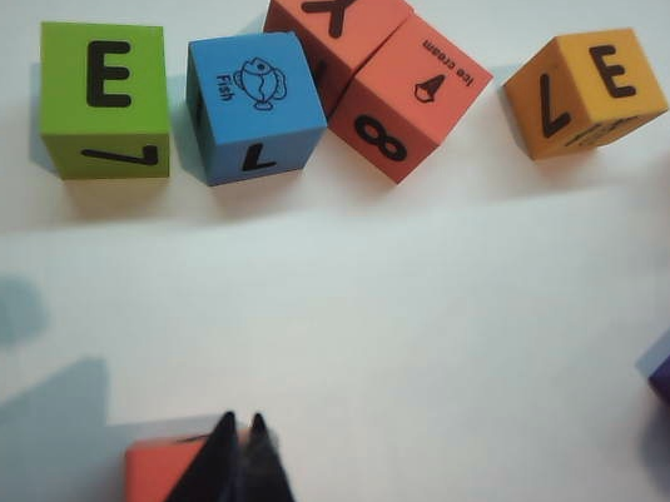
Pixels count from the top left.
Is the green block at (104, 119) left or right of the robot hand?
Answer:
The green block at (104, 119) is positioned to the gripper's left.
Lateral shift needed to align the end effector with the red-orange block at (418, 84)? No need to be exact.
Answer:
Seen from the wrist camera, the red-orange block at (418, 84) is offset from the fingertips by 6 cm to the right.
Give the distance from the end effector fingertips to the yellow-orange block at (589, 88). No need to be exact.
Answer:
The distance separating the yellow-orange block at (589, 88) from the fingertips is 26 cm.
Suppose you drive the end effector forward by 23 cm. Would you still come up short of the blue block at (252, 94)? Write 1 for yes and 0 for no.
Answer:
0
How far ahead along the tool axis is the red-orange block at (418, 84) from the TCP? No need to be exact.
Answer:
Along the tool axis, the red-orange block at (418, 84) sits beyond the tool tip by 20 cm.
